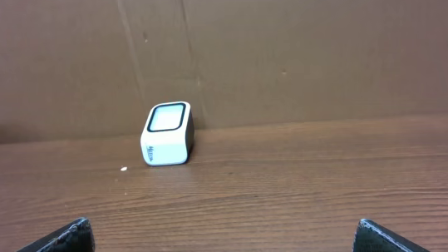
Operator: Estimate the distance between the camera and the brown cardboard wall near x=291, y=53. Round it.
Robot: about 22 inches
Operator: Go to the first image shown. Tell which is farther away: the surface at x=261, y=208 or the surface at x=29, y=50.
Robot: the surface at x=29, y=50
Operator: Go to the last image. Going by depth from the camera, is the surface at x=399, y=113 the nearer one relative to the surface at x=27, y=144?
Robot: yes
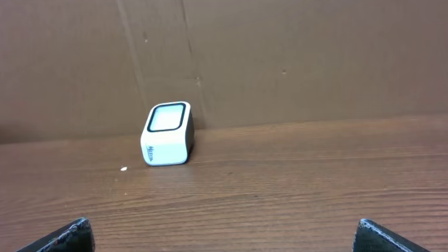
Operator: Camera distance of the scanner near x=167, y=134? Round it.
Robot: about 20 inches
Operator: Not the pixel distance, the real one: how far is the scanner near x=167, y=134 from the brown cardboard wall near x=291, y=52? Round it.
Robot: about 12 inches
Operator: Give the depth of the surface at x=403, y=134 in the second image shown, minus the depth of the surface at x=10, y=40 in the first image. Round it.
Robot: -6 inches
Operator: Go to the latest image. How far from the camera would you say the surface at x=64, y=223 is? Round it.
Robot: about 16 inches
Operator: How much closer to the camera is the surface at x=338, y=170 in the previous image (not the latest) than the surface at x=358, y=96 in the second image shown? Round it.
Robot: 6 inches
